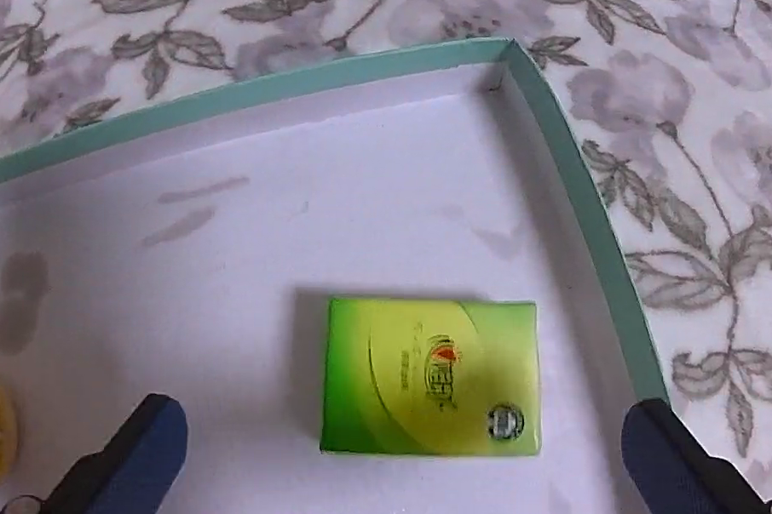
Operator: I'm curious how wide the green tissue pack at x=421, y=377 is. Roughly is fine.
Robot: 6 centimetres
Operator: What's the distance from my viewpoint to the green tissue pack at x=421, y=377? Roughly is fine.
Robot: 14 centimetres
